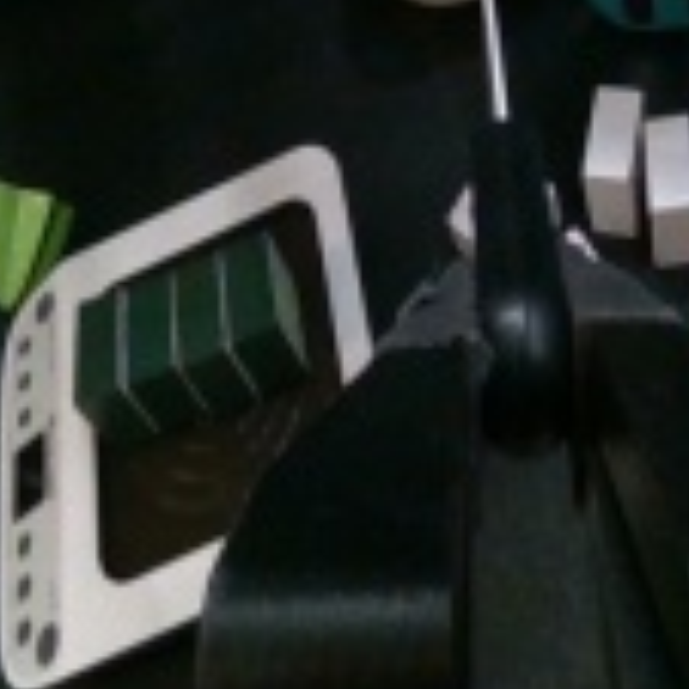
i need the depth for the screen
(Unit: millimetres)
Answer "none" if you can't see it.
Answer: 409
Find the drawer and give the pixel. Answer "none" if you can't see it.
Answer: none
From this vantage point, how far off is the spot at pixel x=320, y=253? (Unit: millimetres)
Answer: 428
How much distance lies between the spot at pixel x=76, y=655 and the spot at pixel x=51, y=478, point to point? (Unit: millimetres)
Answer: 62
